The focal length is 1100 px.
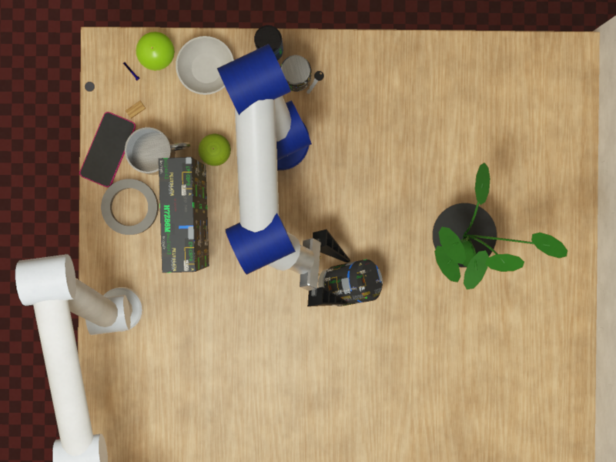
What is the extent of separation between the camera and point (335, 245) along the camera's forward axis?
2.11 meters

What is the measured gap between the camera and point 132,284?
2222mm

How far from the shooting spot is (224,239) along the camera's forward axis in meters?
2.22

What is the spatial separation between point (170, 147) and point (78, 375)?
610mm

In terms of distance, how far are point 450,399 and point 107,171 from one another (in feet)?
2.71

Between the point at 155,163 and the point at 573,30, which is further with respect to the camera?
the point at 573,30

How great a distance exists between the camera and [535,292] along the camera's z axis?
2.22 metres

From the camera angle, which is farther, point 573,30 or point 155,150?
point 573,30

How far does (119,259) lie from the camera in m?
2.22

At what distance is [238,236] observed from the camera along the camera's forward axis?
1913 millimetres

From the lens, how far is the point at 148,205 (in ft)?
7.21

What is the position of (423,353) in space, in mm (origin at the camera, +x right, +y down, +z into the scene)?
(232, 246, 2222)

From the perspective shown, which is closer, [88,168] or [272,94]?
[272,94]

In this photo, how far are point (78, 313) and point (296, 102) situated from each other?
666 millimetres

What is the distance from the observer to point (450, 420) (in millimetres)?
2222

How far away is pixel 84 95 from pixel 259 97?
0.54 metres

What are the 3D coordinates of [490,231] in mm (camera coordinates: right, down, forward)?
(350, 1, 2109)
